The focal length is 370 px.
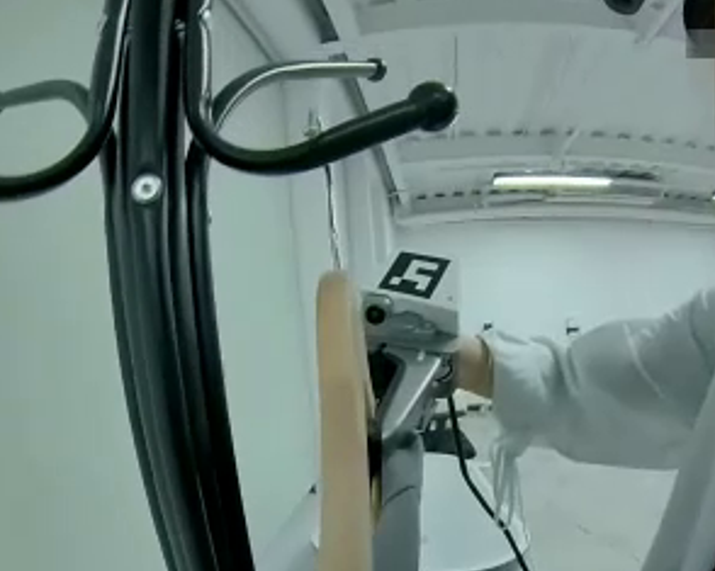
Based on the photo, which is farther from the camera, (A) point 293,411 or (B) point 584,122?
(B) point 584,122

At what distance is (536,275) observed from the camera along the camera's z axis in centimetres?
477.1

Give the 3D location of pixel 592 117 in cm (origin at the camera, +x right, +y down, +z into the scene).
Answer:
(193.0, -154.1, 294.1)

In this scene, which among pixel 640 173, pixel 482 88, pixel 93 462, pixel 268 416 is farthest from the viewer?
pixel 640 173

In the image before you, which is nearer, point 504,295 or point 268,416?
point 268,416

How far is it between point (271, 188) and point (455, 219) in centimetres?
369.0

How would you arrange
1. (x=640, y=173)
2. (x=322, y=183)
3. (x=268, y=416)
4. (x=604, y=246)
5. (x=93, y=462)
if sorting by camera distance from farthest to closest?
1. (x=604, y=246)
2. (x=640, y=173)
3. (x=322, y=183)
4. (x=268, y=416)
5. (x=93, y=462)

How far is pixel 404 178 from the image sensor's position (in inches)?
166.00

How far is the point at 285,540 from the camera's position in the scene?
45.27 inches

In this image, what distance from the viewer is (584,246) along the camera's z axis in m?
4.668

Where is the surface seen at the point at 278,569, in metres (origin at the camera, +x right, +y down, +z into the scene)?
(-0.276, 0.942, 0.965)

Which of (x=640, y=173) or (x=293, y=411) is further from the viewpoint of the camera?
(x=640, y=173)

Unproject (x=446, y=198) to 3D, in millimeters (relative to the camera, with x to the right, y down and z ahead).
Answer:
(1160, -1190, 5055)

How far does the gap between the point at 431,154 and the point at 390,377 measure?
355.0 centimetres

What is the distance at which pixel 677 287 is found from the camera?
4300mm

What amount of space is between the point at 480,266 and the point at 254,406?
14.207ft

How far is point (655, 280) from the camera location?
439.2 cm

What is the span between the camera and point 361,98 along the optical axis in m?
2.512

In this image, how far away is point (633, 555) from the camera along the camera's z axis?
141.1 centimetres

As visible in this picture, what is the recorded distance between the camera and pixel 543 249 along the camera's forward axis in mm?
4784

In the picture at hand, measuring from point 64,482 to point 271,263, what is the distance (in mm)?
1110

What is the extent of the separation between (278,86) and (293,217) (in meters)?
0.666

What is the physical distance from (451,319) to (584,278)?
523.4 cm
